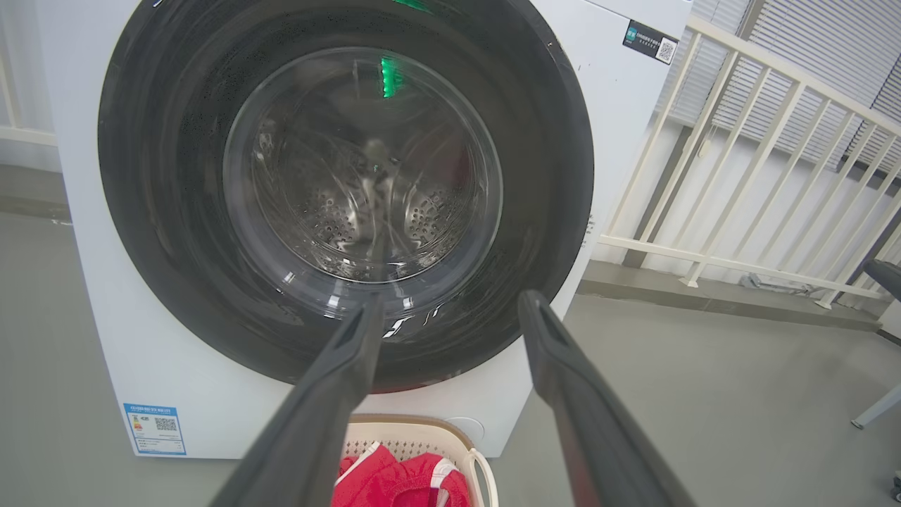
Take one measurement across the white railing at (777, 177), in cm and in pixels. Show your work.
Physical size: about 81.9 cm
Opposite edges: (739, 271), (818, 80)
Apparent size = sqrt((818 - 739)^2 + (271 - 80)^2) = 207 px
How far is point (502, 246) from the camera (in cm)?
41.4
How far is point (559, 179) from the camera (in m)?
0.36
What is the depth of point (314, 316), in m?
0.43
